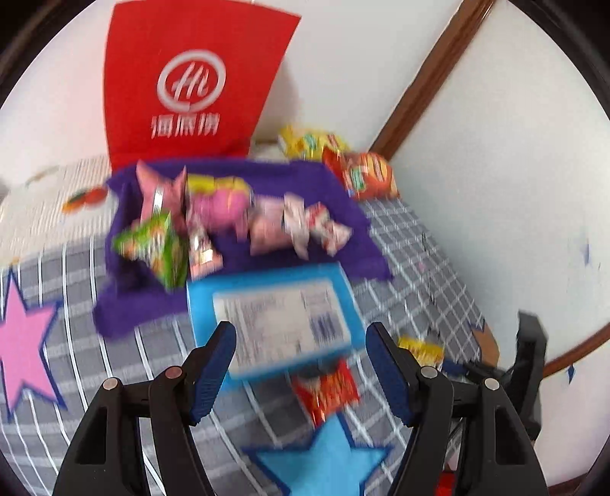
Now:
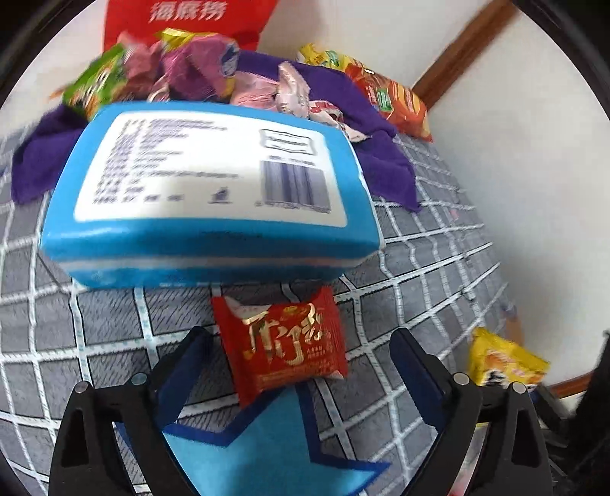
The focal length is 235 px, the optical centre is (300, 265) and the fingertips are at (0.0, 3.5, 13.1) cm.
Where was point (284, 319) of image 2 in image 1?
[328, 385]
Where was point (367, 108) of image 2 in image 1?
[347, 202]
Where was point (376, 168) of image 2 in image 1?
[360, 268]
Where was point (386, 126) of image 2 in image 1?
[363, 219]
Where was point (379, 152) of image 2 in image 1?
[361, 249]
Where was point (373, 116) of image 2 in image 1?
[352, 212]
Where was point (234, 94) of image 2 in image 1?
[252, 223]
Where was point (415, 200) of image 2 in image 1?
[389, 274]
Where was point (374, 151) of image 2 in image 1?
[358, 250]
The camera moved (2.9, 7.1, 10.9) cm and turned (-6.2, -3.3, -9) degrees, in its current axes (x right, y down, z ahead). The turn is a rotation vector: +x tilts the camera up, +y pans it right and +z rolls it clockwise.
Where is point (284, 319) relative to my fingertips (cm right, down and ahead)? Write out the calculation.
Match in image 1: (328, 385)
Lens distortion: noticeable, but triangulation still works here
Without the rotation = (328, 385) rotated by (6.2, 3.3, 9) degrees = (324, 359)
Disparity in x = 324 - 284 = 40 px
Pixels from centre = 324 - 300 = 24 px
Depth = (focal length · move right - pixels from centre · move ahead) / disparity = (235 · 2.9 - 24 · 10.9) / 40 = (681.5 - 261.6) / 40 = 419.9 / 40 = 10.5 cm
Right of the camera = (x - centre x) · depth / focal length = (284 - 300) · 10.5 / 235 = -0.7 cm
Down from the camera = (y - centre y) · depth / focal length = (319 - 265) · 10.5 / 235 = 2.4 cm
Offset = (right, down, depth) - fingertips = (-0.7, 2.4, 10.5) - (0.0, 3.5, 13.1) = (-0.7, -1.1, -2.6) cm
If I closed now, would that point be between the fingertips? maybe
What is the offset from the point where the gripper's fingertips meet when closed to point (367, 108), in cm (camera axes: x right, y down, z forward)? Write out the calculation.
Match in image 1: (347, 202)
Lens distortion: too large to triangulate
Estimated depth ≈ 23.8 cm
Right of the camera ≈ 8.4 cm
Down from the camera ≈ -19.6 cm
Offset = (right, down, depth) - fingertips = (8.4, -19.6, 23.8) - (0.0, 3.5, 13.1) = (8.4, -23.1, 10.7) cm
If I closed now, would that point be between the fingertips? no
